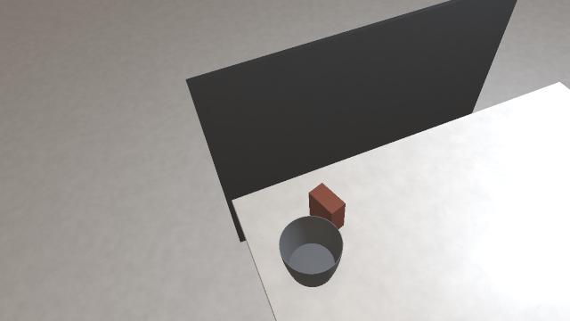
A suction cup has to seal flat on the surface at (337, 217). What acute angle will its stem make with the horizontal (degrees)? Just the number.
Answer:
0
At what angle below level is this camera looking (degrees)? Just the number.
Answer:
51
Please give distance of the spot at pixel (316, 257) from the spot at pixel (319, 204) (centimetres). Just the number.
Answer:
14.9
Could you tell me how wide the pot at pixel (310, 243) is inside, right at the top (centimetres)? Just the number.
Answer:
16.0
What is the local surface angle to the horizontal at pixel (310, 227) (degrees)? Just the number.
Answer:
83
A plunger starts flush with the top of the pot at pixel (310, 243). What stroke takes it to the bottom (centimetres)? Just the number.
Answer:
12.2
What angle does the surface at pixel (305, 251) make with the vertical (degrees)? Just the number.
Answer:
90
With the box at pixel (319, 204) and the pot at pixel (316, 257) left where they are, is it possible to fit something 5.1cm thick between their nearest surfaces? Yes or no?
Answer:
No.
